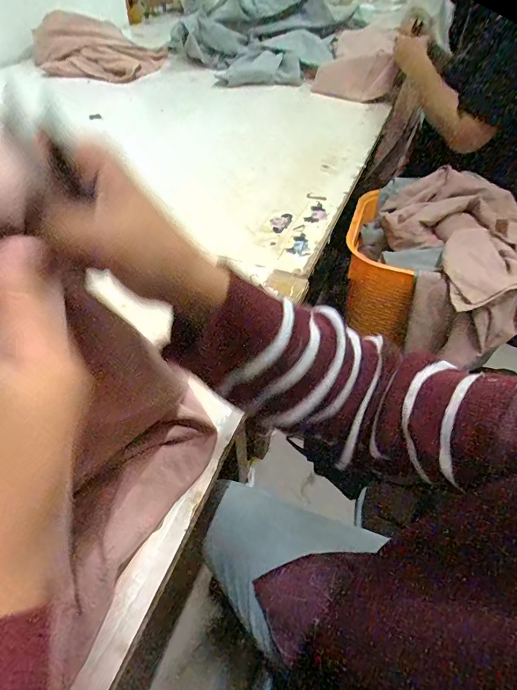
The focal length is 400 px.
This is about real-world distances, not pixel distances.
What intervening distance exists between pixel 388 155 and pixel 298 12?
62.2 cm

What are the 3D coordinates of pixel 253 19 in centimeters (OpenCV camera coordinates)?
(-1.5, -103.2, 128.0)

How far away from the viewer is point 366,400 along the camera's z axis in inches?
13.25

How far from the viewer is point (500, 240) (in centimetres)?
87.0

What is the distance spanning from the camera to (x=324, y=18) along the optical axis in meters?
1.262

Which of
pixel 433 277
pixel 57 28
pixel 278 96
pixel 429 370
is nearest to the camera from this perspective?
pixel 429 370

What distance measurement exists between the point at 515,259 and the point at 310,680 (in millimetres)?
852

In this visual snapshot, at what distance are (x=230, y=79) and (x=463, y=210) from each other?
0.744 meters

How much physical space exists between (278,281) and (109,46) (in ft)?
4.125

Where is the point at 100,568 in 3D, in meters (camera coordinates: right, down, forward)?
(-0.123, 0.174, 0.305)

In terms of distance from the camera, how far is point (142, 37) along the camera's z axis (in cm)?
179.6

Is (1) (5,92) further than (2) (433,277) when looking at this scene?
Yes

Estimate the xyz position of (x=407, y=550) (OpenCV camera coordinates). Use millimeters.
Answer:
(147, 202, 386)

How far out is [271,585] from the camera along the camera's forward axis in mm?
506

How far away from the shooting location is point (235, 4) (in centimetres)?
127.4

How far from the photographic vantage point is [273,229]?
68.5 cm

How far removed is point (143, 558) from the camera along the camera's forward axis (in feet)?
1.112

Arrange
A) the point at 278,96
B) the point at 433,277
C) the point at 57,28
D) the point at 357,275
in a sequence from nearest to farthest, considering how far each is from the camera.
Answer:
1. the point at 433,277
2. the point at 357,275
3. the point at 278,96
4. the point at 57,28

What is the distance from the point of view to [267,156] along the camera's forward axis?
0.927m

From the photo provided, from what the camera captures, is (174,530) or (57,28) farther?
(57,28)

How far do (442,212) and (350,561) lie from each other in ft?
2.613

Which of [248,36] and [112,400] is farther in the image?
[248,36]

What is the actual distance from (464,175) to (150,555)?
3.366 ft
